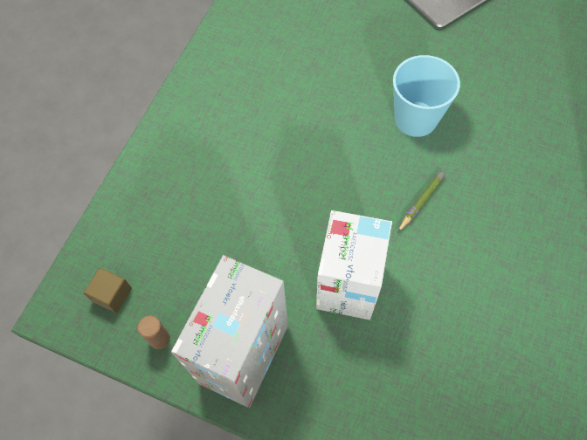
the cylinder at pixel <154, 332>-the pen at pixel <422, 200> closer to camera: The cylinder.
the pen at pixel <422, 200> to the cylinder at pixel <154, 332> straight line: 36 cm.
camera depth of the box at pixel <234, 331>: 56 cm.
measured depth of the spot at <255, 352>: 59 cm.
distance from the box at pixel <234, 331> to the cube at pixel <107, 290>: 22 cm.
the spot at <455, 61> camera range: 89 cm.
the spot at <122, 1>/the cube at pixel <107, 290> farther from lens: The spot at <122, 1>.
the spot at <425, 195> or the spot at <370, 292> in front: The spot at <370, 292>.
